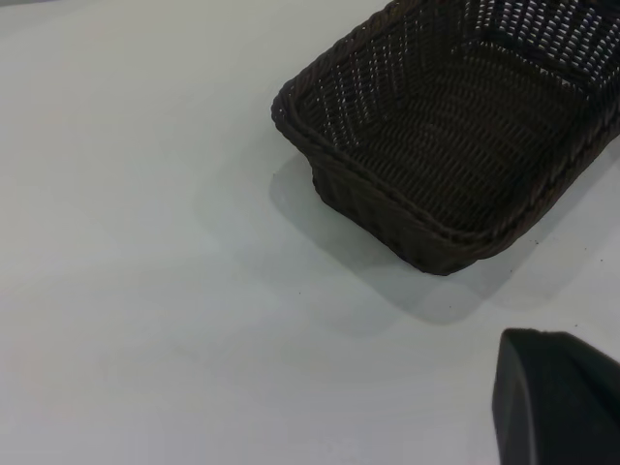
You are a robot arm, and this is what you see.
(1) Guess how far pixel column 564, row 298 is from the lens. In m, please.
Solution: About 0.466 metres.
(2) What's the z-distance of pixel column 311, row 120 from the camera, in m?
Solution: It's about 0.471 metres away.
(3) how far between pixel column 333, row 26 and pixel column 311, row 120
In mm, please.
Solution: Around 232 millimetres, point to point.
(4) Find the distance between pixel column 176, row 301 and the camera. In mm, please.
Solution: Roughly 475 millimetres from the viewpoint.
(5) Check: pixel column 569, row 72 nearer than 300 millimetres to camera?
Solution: no
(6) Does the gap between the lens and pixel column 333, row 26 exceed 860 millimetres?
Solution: no
